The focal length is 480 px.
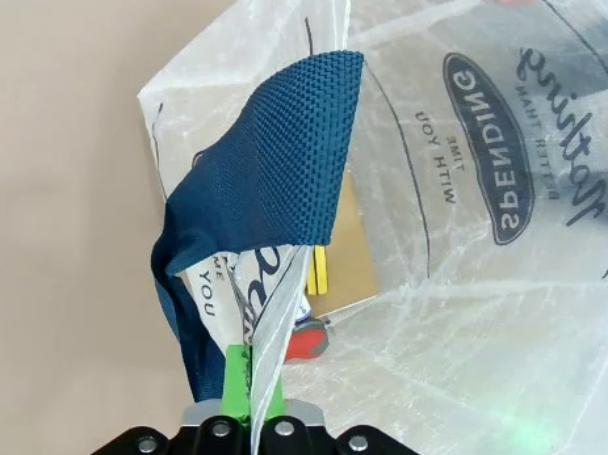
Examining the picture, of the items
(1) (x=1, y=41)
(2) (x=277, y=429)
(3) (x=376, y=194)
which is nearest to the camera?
(2) (x=277, y=429)

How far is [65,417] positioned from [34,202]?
0.174 metres

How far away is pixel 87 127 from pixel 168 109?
64 millimetres

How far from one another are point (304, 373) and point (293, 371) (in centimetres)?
1.0

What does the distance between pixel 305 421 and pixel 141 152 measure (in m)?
0.283

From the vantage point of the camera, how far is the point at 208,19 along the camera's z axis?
14.09 inches

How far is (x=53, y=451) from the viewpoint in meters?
0.323

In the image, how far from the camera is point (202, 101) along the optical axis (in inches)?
14.06

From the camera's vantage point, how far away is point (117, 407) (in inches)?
13.57

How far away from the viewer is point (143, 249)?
0.349 metres

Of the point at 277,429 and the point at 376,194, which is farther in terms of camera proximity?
the point at 376,194

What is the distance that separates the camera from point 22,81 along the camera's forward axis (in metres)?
0.305

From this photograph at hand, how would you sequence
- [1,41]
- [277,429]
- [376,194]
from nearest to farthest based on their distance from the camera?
[277,429], [1,41], [376,194]

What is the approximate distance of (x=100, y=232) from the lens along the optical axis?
1.100ft

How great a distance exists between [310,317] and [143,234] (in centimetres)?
15.6

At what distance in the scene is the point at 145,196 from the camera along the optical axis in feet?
1.141

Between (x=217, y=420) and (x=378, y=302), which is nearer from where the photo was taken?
(x=217, y=420)

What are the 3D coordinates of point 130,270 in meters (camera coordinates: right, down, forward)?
(-0.132, 0.032, 0.346)

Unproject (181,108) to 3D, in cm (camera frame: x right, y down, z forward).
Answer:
(-9.3, -9.4, 35.3)

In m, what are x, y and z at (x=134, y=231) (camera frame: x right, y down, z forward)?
(-0.128, 0.002, 0.346)

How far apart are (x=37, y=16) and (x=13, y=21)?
0.020 metres

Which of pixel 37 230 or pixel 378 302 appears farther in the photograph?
pixel 378 302

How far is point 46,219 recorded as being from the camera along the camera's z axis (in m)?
0.319
